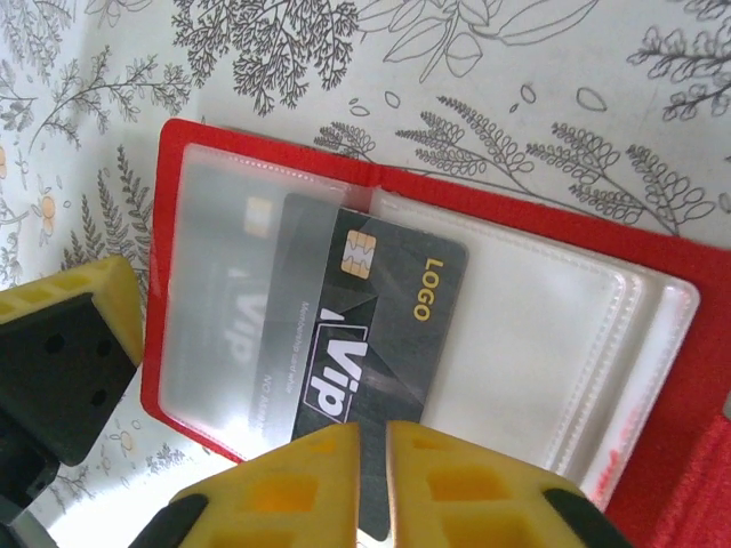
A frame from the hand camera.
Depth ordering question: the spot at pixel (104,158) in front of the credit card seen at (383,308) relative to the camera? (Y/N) N.
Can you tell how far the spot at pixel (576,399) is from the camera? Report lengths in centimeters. 9.9 cm.
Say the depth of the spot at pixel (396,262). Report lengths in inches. 4.4 in.
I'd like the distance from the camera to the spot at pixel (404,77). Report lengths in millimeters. 114 mm.
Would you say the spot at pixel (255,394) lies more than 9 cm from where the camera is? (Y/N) Y.
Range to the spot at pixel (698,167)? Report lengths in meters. 0.084 m.
